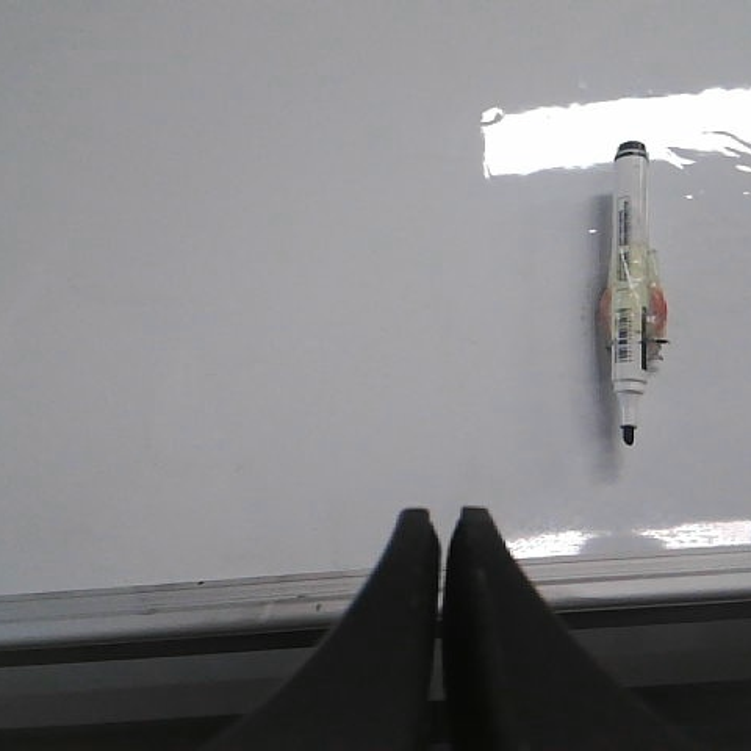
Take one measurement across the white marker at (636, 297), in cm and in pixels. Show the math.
True span ≈ 13.2 cm
Edges: (636, 141), (636, 427)
Span in pixels = 427 − 141 = 286 px
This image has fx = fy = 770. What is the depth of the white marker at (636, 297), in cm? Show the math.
Depth = focal length × true span ÷ span in pixels = 770 × 13.2 ÷ 286 = 35.5 cm
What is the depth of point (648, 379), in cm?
33.7
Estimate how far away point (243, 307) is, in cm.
34.6
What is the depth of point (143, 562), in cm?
31.6
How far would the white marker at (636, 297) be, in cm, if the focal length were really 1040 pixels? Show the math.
Depth = focal length × true span ÷ span in pixels = 1040 × 13.2 ÷ 286 = 48.0 cm
